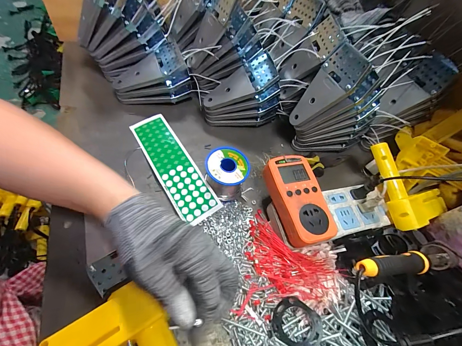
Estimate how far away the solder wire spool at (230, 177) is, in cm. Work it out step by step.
Edges: (227, 146), (227, 201)
Actual span ≈ 8.6 cm
Apparent span = 201 − 146 = 55 px
Focal length ≈ 240 px
Distance from the camera = focal length × actual span ÷ apparent span = 240 × 8.6 ÷ 55 = 37.5 cm
